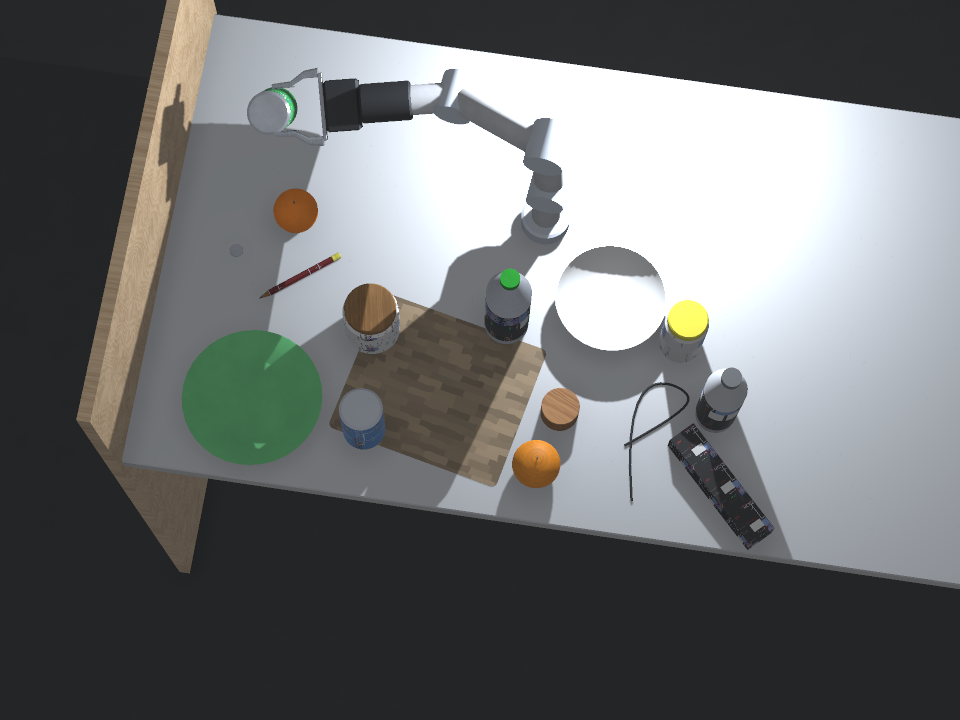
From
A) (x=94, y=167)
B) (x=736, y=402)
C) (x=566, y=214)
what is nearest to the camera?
(x=736, y=402)

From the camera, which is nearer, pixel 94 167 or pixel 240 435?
pixel 240 435

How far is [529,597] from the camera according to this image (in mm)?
3873

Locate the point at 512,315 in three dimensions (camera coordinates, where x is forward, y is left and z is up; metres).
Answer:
(3.000, -0.049, 0.067)

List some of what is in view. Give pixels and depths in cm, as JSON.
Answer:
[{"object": "can", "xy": [362, 418], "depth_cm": 297.0}, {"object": "jar", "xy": [684, 331], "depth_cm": 301.6}]

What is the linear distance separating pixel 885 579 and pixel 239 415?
1.460 m

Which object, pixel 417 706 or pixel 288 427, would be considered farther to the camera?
pixel 417 706

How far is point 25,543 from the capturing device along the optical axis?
3.891 metres

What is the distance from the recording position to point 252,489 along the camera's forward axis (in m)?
3.929

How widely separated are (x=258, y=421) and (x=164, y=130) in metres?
0.471

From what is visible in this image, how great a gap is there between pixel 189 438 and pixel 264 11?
144.5cm

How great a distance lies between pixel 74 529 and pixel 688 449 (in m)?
1.419

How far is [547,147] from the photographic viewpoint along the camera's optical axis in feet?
9.446

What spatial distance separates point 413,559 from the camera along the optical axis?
12.769ft

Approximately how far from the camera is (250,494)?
3.926 m

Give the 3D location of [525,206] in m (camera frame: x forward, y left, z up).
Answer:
(3.168, -0.073, 0.245)

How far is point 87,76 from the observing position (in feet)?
13.742

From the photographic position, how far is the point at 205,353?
310.8 cm
